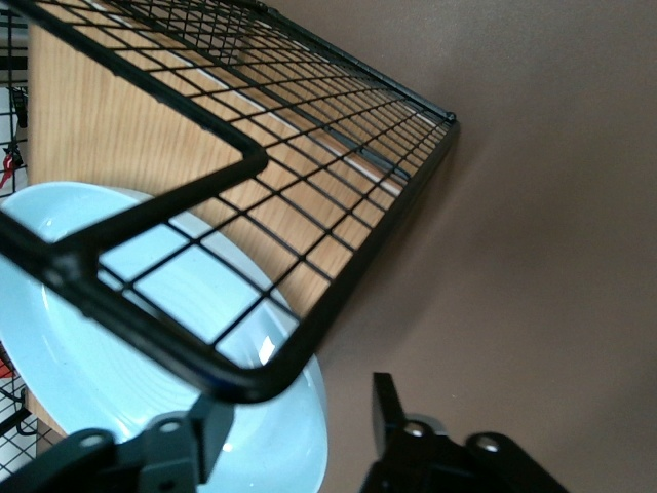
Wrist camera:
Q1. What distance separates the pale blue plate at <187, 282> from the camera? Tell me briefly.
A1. 16.4 centimeters.

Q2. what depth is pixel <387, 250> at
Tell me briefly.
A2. Looks like 31.3 centimeters.

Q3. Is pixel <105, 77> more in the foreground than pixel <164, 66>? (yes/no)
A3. No.

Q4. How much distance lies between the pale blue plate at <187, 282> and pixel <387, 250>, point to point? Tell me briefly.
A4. 18.2 centimeters or so.

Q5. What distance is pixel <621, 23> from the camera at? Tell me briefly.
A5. Close to 20.7 centimeters.

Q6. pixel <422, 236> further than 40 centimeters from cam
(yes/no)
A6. No.

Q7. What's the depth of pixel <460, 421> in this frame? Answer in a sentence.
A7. The camera is 35.5 centimeters from pixel <460, 421>.

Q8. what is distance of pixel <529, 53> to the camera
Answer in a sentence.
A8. Pixel <529, 53> sits about 22.7 centimeters away.

